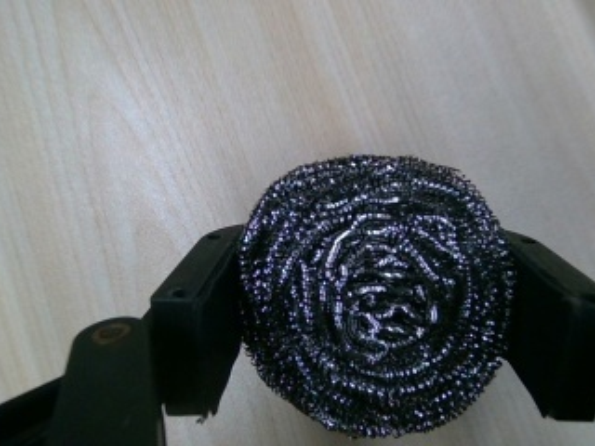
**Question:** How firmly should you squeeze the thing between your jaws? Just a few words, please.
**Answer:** Gently, so it isn't crushed

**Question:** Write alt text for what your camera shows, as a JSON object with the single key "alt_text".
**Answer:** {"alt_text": "A round, shiny metal scourer between two black gripper jaws, above a pale wood-grain surface"}

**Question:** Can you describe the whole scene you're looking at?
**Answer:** A round scourer made of coiled, shiny metal strands sits between my two black gripper jaws. Behind it is a pale surface with a wood grain, and nothing else is in view.

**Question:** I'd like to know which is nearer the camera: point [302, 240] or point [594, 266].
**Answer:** Point [302, 240].

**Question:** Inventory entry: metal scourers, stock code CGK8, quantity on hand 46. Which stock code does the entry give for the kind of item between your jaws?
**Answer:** The entry gives the stock code CGK8.

